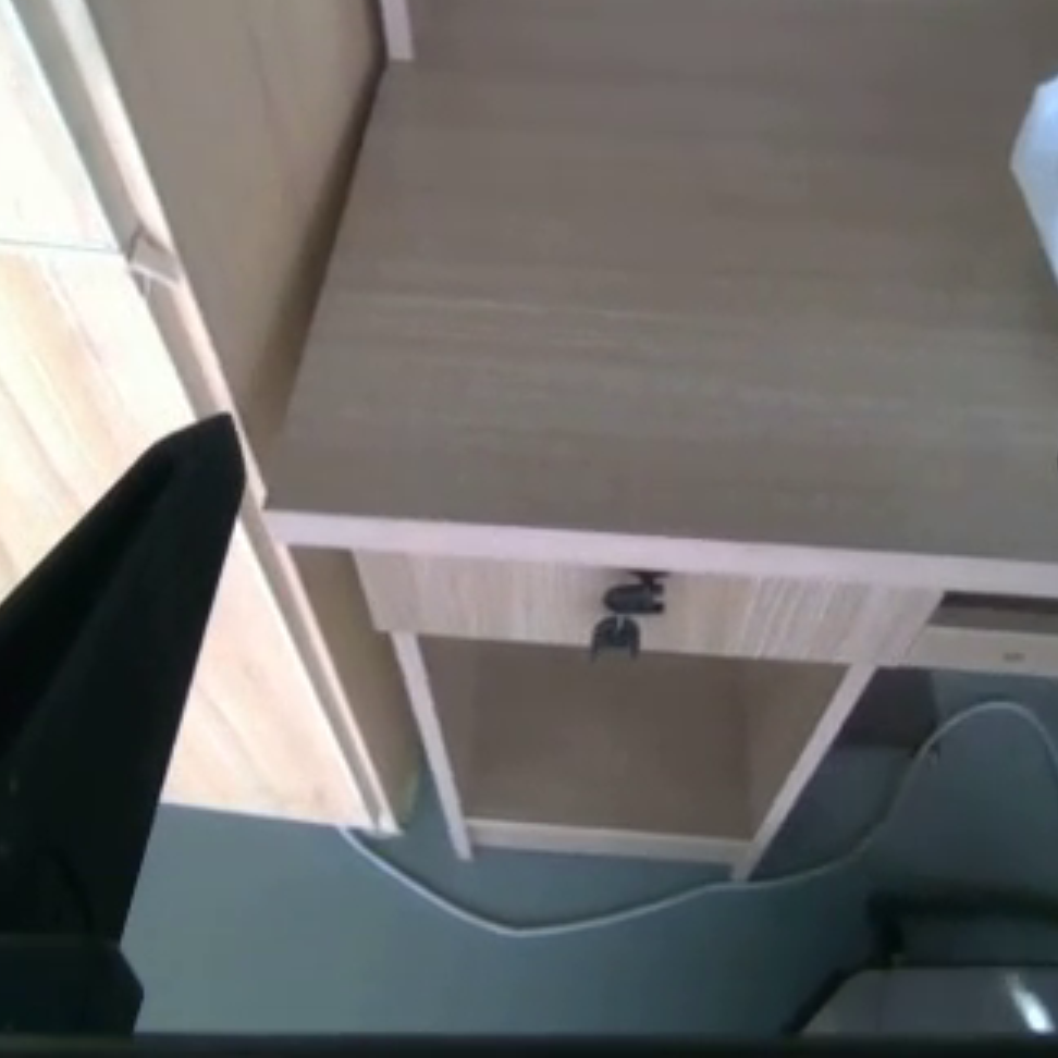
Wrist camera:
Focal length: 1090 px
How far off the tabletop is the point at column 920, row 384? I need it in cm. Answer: It's 0.0 cm up.
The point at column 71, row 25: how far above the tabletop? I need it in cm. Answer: It's 19.4 cm up.
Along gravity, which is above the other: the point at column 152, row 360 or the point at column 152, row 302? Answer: The point at column 152, row 302 is higher.
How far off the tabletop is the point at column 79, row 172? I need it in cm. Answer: It's 14.6 cm up.
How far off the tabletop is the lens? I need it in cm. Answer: The camera is at 40.2 cm.
